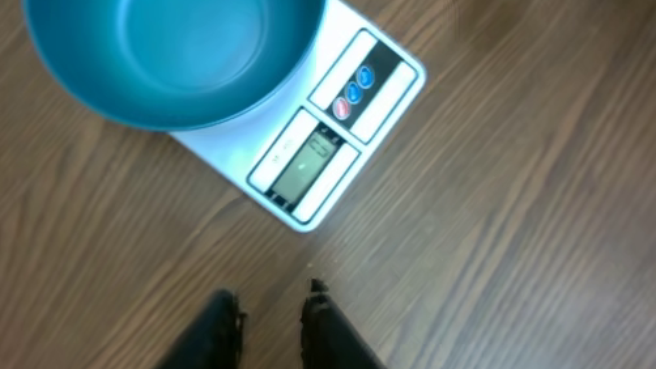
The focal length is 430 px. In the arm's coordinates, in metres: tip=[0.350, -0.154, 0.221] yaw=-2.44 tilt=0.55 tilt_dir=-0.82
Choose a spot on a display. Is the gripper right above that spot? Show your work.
Display: at (314, 156)
Going straight down, the gripper lands at: (283, 234)
Offset right in the image ~ 0.022 m
Offset up in the image ~ 0.057 m
Image right, in the arm's axes = (cos(yaw), sin(yaw)) = (cos(-2.44), sin(-2.44)) = (-0.764, -0.645)
Image up, in the arm's axes = (-sin(yaw), cos(yaw)) = (0.645, -0.764)
Move = offset right * image right + offset up * image up = 0.022 * (-0.764, -0.645) + 0.057 * (0.645, -0.764) = (0.020, -0.058) m
Target = tip + move = (0.350, -0.154) + (0.020, -0.058) = (0.370, -0.212) m
Distance to move = sqrt(0.020**2 + (-0.058)**2) = 0.061 m
Lined up (within 0.02 m)? 0.061 >= 0.02, so no
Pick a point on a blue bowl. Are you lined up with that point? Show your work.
Blue bowl: at (174, 9)
Going straight down, the gripper lands at: (283, 234)
Offset right in the image ~ -0.076 m
Offset up in the image ~ 0.156 m
Image right, in the arm's axes = (cos(yaw), sin(yaw)) = (cos(-2.44), sin(-2.44)) = (-0.764, -0.645)
Image up, in the arm's axes = (-sin(yaw), cos(yaw)) = (0.645, -0.764)
Move = offset right * image right + offset up * image up = -0.076 * (-0.764, -0.645) + 0.156 * (0.645, -0.764) = (0.159, -0.070) m
Target = tip + move = (0.350, -0.154) + (0.159, -0.070) = (0.509, -0.224) m
Distance to move = sqrt(0.159**2 + (-0.070)**2) = 0.174 m
Lined up (within 0.02 m)? 0.174 >= 0.02, so no
